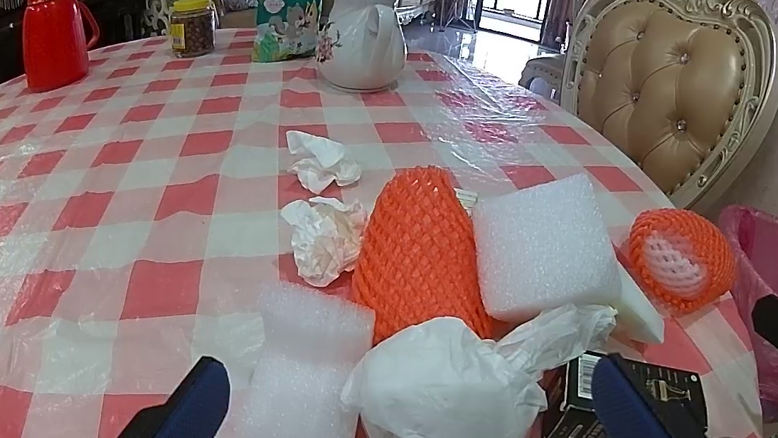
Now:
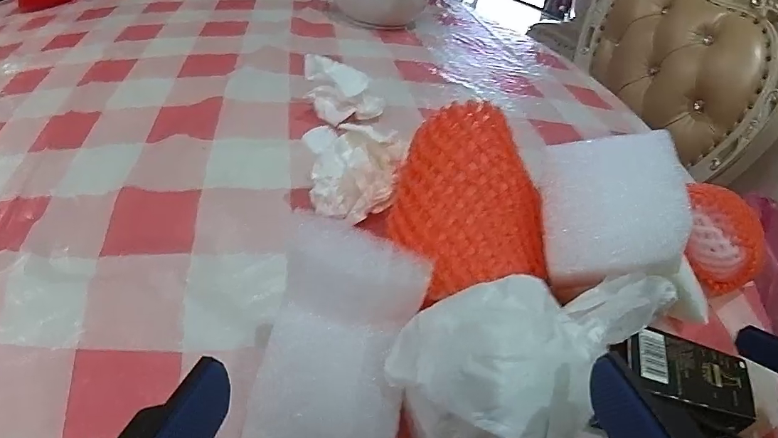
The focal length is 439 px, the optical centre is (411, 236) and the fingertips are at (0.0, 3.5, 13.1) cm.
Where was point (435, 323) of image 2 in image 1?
[374, 361]
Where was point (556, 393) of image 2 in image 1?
[476, 414]
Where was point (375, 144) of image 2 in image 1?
[340, 213]
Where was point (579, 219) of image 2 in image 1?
[508, 264]
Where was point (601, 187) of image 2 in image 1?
[525, 235]
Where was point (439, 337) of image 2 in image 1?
[377, 371]
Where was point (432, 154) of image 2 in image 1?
[383, 219]
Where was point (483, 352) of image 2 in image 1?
[410, 382]
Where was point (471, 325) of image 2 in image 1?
[401, 360]
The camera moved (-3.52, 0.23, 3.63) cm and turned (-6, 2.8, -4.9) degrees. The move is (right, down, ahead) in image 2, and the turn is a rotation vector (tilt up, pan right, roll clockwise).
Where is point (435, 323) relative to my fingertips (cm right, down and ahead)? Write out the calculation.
Same point in image 1: (374, 361)
Lens distortion: small
Without the rotation = (374, 361) rotated by (6, -2.8, 4.9) degrees = (345, 309)
Disparity in x = 345 - 435 = -90 px
Pixels from centre = 345 - 411 = -66 px
Depth = (focal length × move right - pixels from centre × move ahead) / disparity = (439 × (-3.52) - (-66) × 3.63) / (-90) = (-1545.28 - (-239.58)) / (-90) = -1305.7 / (-90) = 14.5 cm
Right of the camera = (x - centre x) × depth / focal length = (435 - 411) × 14.5 / 439 = 0.8 cm
Down from the camera = (y - centre y) × depth / focal length = (323 - 236) × 14.5 / 439 = 2.9 cm
From the fingertips = (right, down, depth) - fingertips = (0.8, 2.9, 14.5) - (0.0, 3.5, 13.1) = (0.8, -0.6, 1.4) cm
Would closing now pinch that exact spot? no
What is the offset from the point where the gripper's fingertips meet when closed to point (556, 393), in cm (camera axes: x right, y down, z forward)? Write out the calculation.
Same point in image 1: (476, 414)
Lens distortion: too large to triangulate
Depth ≈ 13.0 cm
Right of the camera ≈ 4.7 cm
Down from the camera ≈ 5.1 cm
From the fingertips = (right, down, depth) - fingertips = (4.7, 5.1, 13.0) - (0.0, 3.5, 13.1) = (4.7, 1.6, -0.1) cm
Would closing now pinch that exact spot? maybe
